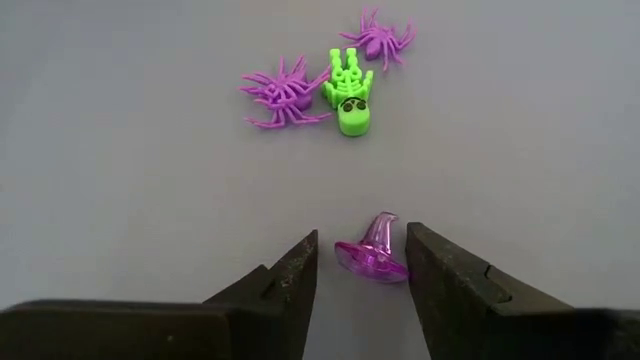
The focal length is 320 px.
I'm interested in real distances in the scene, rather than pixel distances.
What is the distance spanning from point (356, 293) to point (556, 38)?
0.138 m

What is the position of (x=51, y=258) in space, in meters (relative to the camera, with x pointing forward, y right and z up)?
(0.108, -0.091, -0.025)

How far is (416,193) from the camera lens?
11.6cm

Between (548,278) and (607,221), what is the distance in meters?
0.032

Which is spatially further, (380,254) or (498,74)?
(498,74)

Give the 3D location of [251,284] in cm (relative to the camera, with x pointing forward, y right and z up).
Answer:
(6.4, -1.4, -2.0)

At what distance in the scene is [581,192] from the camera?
116 mm

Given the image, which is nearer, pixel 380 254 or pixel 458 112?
pixel 380 254

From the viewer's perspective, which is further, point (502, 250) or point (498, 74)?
point (498, 74)

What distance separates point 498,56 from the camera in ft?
0.444

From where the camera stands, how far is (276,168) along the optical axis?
0.389 ft

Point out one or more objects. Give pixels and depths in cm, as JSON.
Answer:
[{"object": "green skeleton", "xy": [350, 91], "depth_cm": 11.8}, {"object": "tiny purple witch hat", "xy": [372, 256], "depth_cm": 10.2}]

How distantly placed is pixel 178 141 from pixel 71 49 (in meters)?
0.067

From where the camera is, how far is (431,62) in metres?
0.134

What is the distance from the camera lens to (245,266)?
107 mm

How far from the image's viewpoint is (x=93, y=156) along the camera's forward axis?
11.9cm

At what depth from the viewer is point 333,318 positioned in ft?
0.336

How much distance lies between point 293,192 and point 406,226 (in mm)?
41
